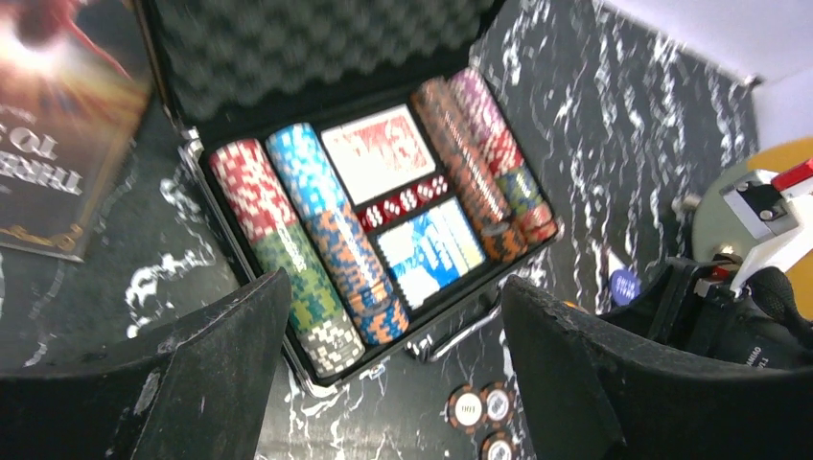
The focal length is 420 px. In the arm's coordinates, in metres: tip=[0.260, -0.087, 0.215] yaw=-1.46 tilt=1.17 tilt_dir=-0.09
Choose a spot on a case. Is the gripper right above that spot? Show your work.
Case: at (267, 64)
Going straight down, the gripper lands at: (297, 309)
Gap right in the picture ≈ -0.039 m
Gap up in the picture ≈ 0.166 m
Picture right, in the arm's axes = (cos(yaw), sin(yaw)) = (cos(-1.46), sin(-1.46)) = (0.111, -0.994)
Picture up, in the arm's axes = (-sin(yaw), cos(yaw)) = (0.994, 0.111)
Move = gap right × picture right + gap up × picture up = -0.039 × (0.111, -0.994) + 0.166 × (0.994, 0.111) = (0.161, 0.057) m
Goal = tip + move = (0.260, -0.087) + (0.161, 0.057) = (0.421, -0.030) m
Distance to move = √(0.161² + 0.057²) = 0.171 m
Lined up (within 0.02 m)? 0.171 ≥ 0.02, so no
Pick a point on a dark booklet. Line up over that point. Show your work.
Dark booklet: at (75, 66)
Going straight down, the gripper lands at: (297, 309)
Gap right in the picture ≈ -0.163 m
Gap up in the picture ≈ 0.168 m
Picture right, in the arm's axes = (cos(yaw), sin(yaw)) = (cos(-1.46), sin(-1.46)) = (0.111, -0.994)
Picture up, in the arm's axes = (-sin(yaw), cos(yaw)) = (0.994, 0.111)
Move = gap right × picture right + gap up × picture up = -0.163 × (0.111, -0.994) + 0.168 × (0.994, 0.111) = (0.149, 0.181) m
Goal = tip + move = (0.260, -0.087) + (0.149, 0.181) = (0.409, 0.094) m
Distance to move = √(0.149² + 0.181²) = 0.234 m
Lined up before moving (within 0.02 m)? 0.234 ≥ 0.02, so no
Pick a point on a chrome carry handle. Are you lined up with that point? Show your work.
Chrome carry handle: at (428, 352)
Going straight down, the gripper lands at: (297, 309)
Gap right in the picture ≈ 0.124 m
Gap up in the picture ≈ -0.031 m
Picture right, in the arm's axes = (cos(yaw), sin(yaw)) = (cos(-1.46), sin(-1.46)) = (0.111, -0.994)
Picture up, in the arm's axes = (-sin(yaw), cos(yaw)) = (0.994, 0.111)
Move = gap right × picture right + gap up × picture up = 0.124 × (0.111, -0.994) + (-0.031) × (0.994, 0.111) = (-0.017, -0.127) m
Goal = tip + move = (0.260, -0.087) + (-0.017, -0.127) = (0.243, -0.214) m
Distance to move = √((-0.017)² + (-0.127)²) = 0.128 m
Lined up (within 0.02 m)? 0.128 ≥ 0.02, so no
